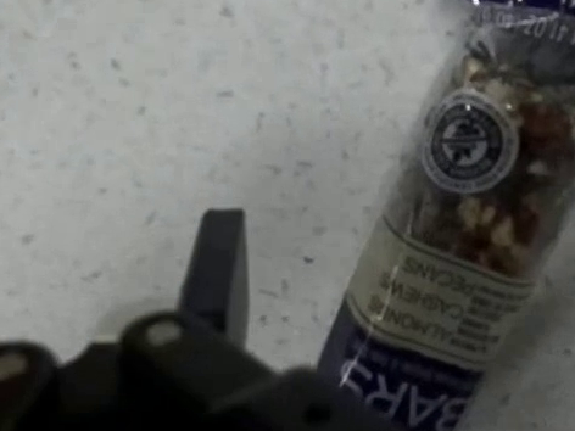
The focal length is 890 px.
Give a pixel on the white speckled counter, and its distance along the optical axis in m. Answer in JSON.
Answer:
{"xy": [43, 78], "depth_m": 0.189}

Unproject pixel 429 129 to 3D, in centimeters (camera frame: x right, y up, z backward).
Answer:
(2.9, 1.8, -18.2)

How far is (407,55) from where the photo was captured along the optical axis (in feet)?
0.611

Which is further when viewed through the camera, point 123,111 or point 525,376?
point 525,376

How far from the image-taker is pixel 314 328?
0.215 meters

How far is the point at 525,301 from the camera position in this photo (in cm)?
19.3

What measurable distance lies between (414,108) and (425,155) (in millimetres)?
14

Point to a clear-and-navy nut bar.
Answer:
(506,127)

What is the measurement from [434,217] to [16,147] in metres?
0.091

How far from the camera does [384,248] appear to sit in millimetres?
190

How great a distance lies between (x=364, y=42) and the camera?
18.5cm

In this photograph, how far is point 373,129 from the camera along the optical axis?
0.634 ft

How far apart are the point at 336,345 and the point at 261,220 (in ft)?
0.107

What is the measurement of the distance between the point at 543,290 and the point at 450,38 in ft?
0.216

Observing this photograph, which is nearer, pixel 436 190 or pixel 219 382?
pixel 219 382

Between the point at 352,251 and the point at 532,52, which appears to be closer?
the point at 532,52

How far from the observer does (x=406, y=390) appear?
0.197m

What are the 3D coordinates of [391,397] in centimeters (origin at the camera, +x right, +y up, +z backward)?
(2.3, -4.0, -19.8)

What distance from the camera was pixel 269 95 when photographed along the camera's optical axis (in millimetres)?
190
